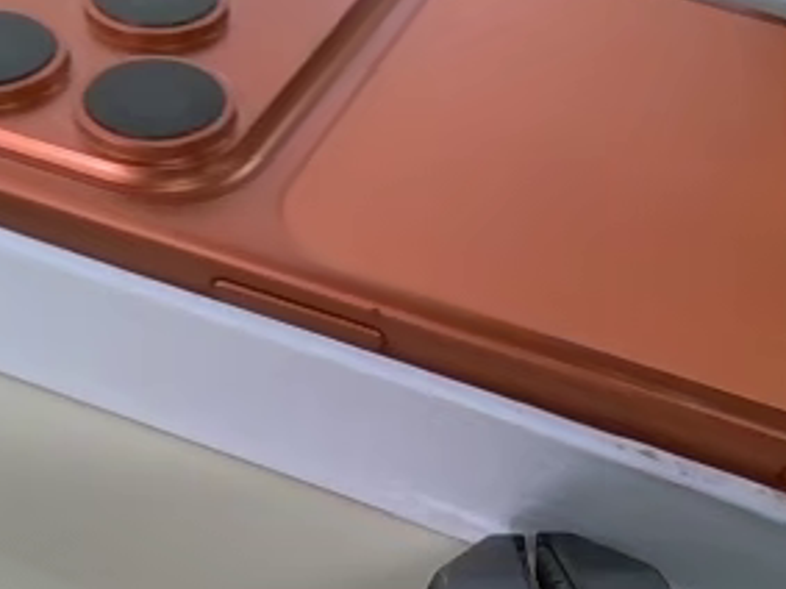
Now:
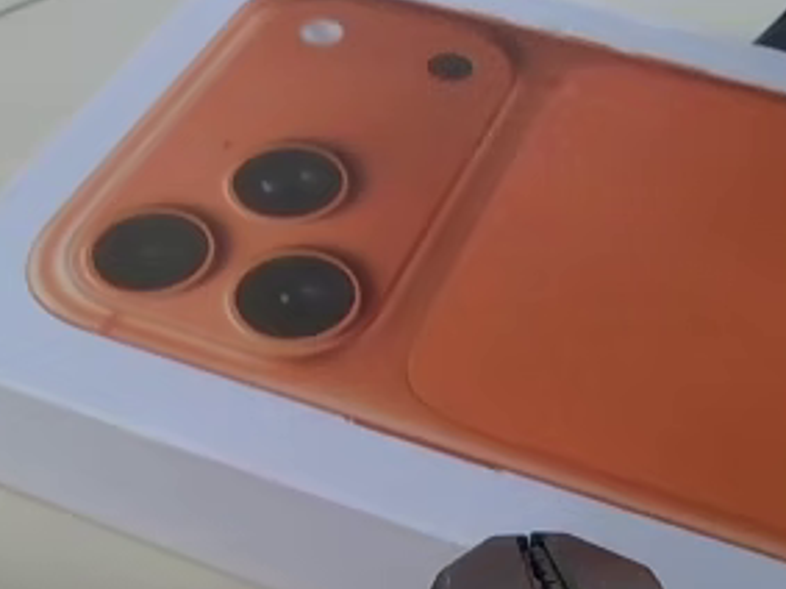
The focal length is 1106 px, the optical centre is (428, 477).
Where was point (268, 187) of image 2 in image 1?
moved
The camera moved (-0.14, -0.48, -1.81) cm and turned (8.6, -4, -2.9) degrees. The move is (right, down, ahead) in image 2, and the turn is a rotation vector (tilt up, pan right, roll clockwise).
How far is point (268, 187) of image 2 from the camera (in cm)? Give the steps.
Same point in image 1: it moved, so can't triangulate
Depth by eye ≈ 13.2 cm
